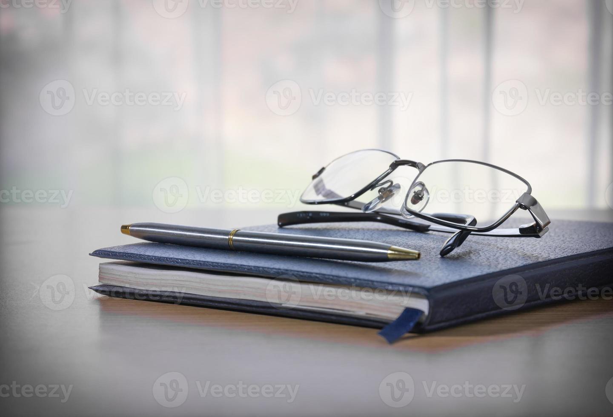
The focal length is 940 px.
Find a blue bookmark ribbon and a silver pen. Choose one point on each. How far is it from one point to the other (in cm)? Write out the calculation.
Blue bookmark ribbon: pixel (401, 325), depth ~ 35.2 cm
Silver pen: pixel (268, 242), depth ~ 40.2 cm
Difference across the image ~ 5.9 cm
Depth difference = 40.2 - 35.2 = 5.0 cm
Total distance = sqrt(difference across the image**2 + depth difference**2) = sqrt(5.9**2 + 5.0**2) = 7.7 cm
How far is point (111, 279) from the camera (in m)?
0.43
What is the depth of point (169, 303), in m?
0.41
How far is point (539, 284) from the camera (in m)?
0.40
